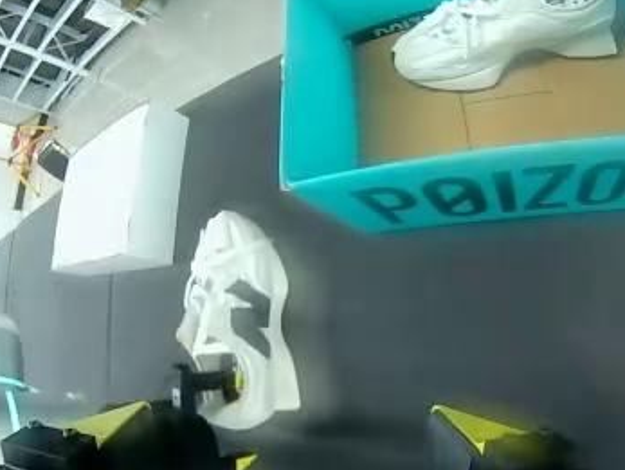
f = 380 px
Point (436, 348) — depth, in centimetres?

37.1

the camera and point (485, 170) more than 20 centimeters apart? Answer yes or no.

yes

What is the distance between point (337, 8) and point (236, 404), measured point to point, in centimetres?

50.4

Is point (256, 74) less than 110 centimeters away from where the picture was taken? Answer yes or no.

yes

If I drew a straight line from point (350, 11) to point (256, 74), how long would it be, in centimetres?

22.7

